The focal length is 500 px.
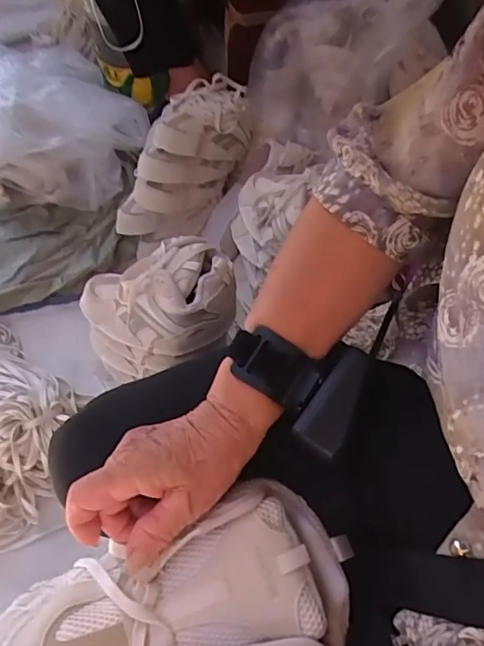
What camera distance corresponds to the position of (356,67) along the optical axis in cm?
92.9

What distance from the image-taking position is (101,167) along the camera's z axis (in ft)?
3.347

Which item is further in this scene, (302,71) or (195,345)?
(302,71)

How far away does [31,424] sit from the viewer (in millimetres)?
725

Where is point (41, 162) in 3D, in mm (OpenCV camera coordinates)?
(-394, -314, 983)

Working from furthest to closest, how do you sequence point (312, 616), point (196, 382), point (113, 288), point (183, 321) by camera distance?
point (113, 288) > point (183, 321) > point (196, 382) > point (312, 616)

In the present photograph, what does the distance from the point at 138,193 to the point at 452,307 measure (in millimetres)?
671

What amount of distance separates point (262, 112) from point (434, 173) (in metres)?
0.745

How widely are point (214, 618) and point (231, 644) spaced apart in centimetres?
1.7

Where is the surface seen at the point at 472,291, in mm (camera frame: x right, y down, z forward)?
(104, -14, 225)

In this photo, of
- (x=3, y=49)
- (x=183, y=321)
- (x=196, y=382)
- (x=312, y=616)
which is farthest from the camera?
(x=3, y=49)

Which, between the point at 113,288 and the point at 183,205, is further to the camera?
the point at 183,205

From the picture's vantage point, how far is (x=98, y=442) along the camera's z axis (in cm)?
41.4

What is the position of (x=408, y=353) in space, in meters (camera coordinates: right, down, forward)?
(0.107, 0.020, 0.323)

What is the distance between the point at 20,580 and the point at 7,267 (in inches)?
21.37

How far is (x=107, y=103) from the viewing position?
3.352 feet

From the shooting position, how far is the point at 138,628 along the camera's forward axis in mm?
298

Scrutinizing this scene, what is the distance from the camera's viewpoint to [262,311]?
31.9 centimetres

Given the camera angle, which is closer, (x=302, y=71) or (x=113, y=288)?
(x=113, y=288)

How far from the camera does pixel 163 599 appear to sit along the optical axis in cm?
30.7

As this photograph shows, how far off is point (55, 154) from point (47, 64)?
0.831 ft

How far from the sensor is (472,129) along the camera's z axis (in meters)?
0.238

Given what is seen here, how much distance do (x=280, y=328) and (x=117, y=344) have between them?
1.193ft
